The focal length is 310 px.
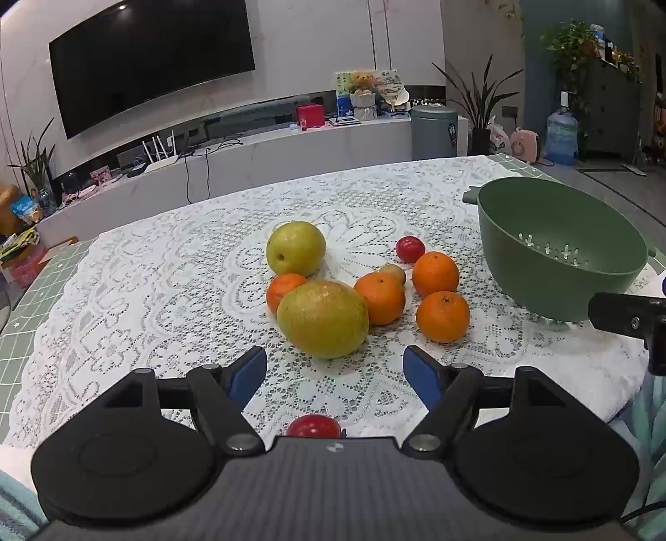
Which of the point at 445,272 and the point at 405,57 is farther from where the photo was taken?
the point at 405,57

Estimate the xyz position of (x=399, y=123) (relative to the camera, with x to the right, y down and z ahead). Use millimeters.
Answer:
(348, -835, 1510)

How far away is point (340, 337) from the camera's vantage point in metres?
0.21

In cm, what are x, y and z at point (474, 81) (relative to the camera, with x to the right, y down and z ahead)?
(91.9, -130.1, 160.5)

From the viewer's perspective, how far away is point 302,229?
305mm

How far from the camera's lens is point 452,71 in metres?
1.59

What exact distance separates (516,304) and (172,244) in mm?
473

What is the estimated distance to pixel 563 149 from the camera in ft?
5.64

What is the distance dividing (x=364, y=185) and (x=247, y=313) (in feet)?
1.07

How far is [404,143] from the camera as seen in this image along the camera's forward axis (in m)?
1.58

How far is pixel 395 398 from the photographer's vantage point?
21.0 centimetres

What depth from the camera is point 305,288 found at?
228 millimetres

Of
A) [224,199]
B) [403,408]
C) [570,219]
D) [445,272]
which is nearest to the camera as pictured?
[403,408]

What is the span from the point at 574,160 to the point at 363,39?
74.50 inches

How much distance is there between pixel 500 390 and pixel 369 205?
39.9cm

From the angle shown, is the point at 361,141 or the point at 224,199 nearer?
the point at 224,199

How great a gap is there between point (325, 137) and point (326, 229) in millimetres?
1257

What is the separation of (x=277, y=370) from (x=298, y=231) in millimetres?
136

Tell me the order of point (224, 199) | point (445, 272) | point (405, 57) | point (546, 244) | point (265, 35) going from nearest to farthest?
point (445, 272) < point (546, 244) < point (224, 199) < point (265, 35) < point (405, 57)

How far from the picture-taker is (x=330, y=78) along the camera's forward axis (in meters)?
1.52

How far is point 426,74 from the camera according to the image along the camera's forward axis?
1596mm

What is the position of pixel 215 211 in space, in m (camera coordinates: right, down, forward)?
(-0.213, -0.119, 0.519)

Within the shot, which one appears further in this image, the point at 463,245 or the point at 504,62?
the point at 504,62
